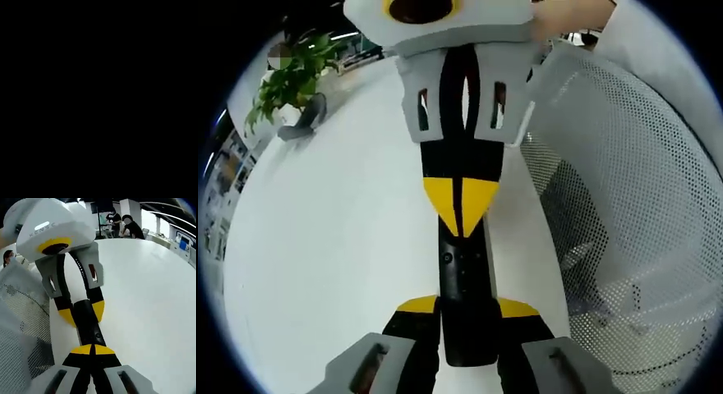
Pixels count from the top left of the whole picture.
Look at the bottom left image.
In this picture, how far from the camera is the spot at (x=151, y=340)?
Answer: Looks like 127 millimeters.
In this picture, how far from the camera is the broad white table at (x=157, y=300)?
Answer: Looks like 190 millimeters.
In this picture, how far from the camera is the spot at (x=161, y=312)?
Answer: Looks like 164 millimeters.
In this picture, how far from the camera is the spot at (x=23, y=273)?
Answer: Looks like 180 millimeters.
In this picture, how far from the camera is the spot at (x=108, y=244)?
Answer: Looks like 540 millimeters.
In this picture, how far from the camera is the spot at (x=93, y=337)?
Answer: Looks like 128 millimeters.
